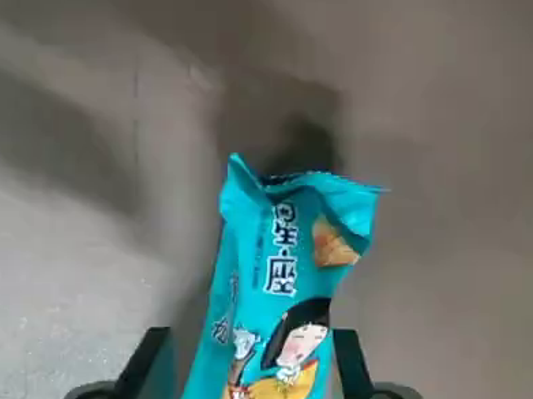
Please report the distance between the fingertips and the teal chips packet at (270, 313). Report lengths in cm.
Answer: 1.2 cm
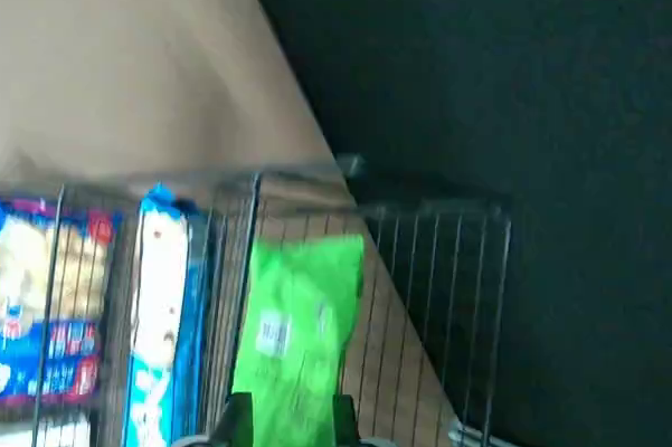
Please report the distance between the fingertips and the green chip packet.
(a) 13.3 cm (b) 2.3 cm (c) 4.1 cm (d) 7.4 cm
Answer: (b) 2.3 cm
